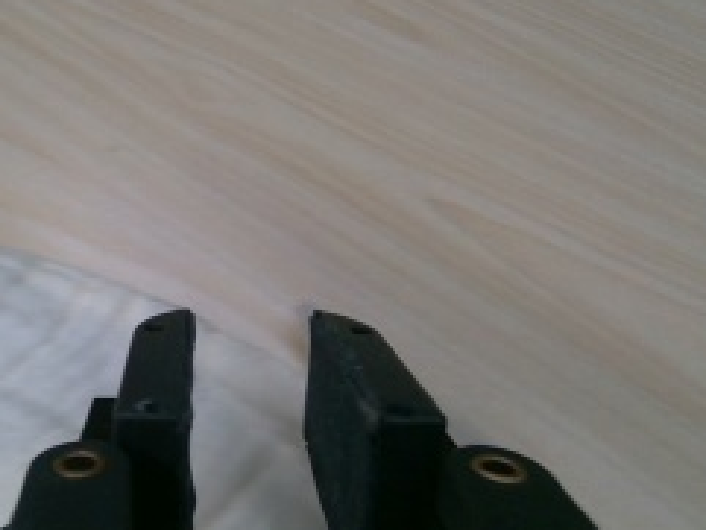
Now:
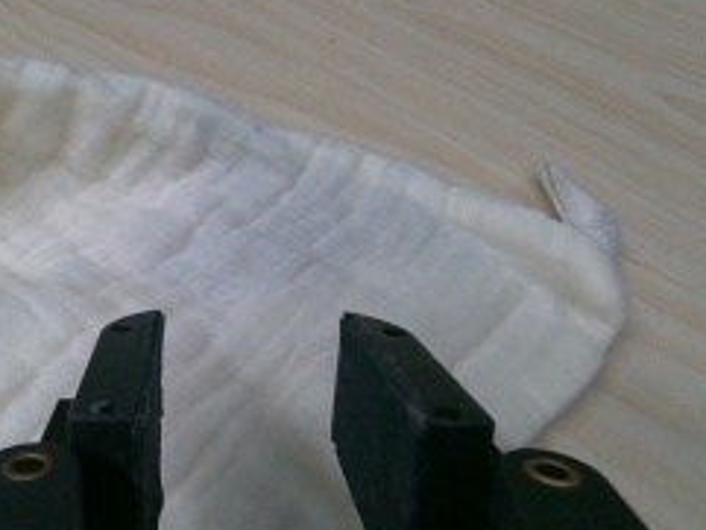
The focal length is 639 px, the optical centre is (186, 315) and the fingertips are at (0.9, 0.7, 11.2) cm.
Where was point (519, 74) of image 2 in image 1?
[295, 182]
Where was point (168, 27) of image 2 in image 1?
out of view
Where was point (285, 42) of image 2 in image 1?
[64, 153]
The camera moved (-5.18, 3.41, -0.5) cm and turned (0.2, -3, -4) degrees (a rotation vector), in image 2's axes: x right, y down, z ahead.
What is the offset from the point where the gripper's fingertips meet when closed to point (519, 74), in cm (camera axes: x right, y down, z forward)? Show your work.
Match in image 1: (295, 182)
Lens distortion: small
With the camera's turn undone = (295, 182) rotated by (-0.2, 3, 4) degrees = (339, 192)
Disparity in x = 339 − 519 = -180 px
Pixels from centre = 339 − 186 = 153 px
Depth = (focal length × move right − pixels from centre × move ahead) ÷ disparity = (639 × (-5.18) − 153 × (-0.5)) ÷ (-180) = (-3310.02 − (-76.5)) ÷ (-180) = -3233.52 ÷ (-180) = 18.0 cm
Right of the camera = (x − centre x) × depth ÷ focal length = (519 − 186) × 18.0 ÷ 639 = 9.4 cm
Down from the camera = (y − centre y) × depth ÷ focal length = (74 − 315) × 18.0 ÷ 639 = -6.8 cm
Offset = (right, down, depth) − fingertips = (9.4, -6.8, 18.0) − (0.9, 0.7, 11.2) = (8.5, -7.5, 6.8) cm
If I closed now, would that point be between the fingertips? no
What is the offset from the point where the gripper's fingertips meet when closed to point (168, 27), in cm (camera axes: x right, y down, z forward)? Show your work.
Match in image 1: out of view, so can't triangulate
Estimated depth ≈ 19.9 cm
Right of the camera = (x − centre x) × depth ÷ focal length = (168 − 186) × 19.9 ÷ 639 = -0.6 cm
Down from the camera = (y − centre y) × depth ÷ focal length = (27 − 315) × 19.9 ÷ 639 = -9.0 cm
Offset = (right, down, depth) − fingertips = (-0.6, -9.0, 19.9) − (0.9, 0.7, 11.2) = (-1.5, -9.7, 8.7) cm
If I closed now, would that point be between the fingertips? no
